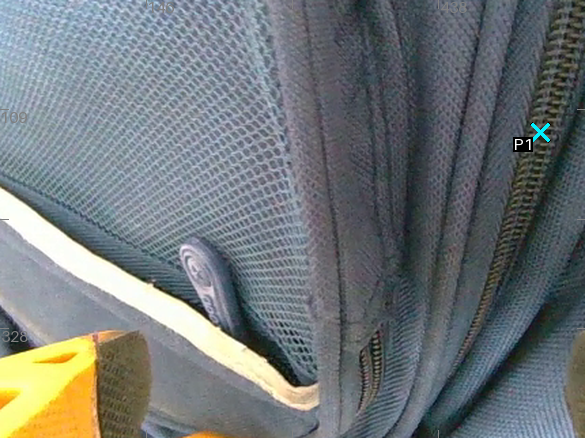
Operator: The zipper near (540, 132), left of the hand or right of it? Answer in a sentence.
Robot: To bring the tool in line with the zipper near (540, 132), nudge it right.
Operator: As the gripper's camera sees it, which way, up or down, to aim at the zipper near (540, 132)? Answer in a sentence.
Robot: In my own camera frame, to point at the zipper near (540, 132) I have to go up.
